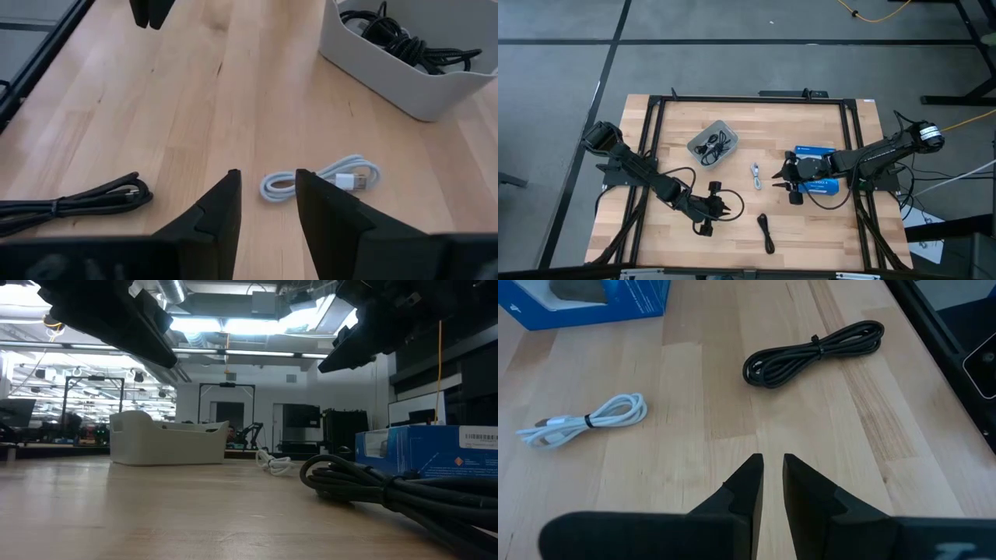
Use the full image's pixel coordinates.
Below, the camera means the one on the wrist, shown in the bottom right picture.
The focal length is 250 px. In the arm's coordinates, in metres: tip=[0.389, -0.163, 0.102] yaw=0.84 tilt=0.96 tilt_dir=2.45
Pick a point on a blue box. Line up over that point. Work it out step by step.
Blue box: pixel (592, 298)
Spot straight below the gripper: (771, 526)
Gap right in the image ~ -0.207 m
Gap up in the image ~ 0.258 m
Image right, in the arm's axes = (cos(yaw), sin(yaw)) = (cos(0.84), sin(0.84)) = (0.667, 0.745)
Image up, in the arm's axes = (-sin(yaw), cos(yaw)) = (-0.745, 0.667)
Move = gap right * image right + gap up * image up = -0.207 * (0.667, 0.745) + 0.258 * (-0.745, 0.667) = (-0.330, 0.018) m
Target = tip + move = (0.389, -0.163) + (-0.330, 0.018) = (0.059, -0.145) m
Distance to move = sqrt((-0.330)**2 + 0.018**2) = 0.330 m
Lined up already (within 0.02 m)? 0.330 >= 0.02, so no
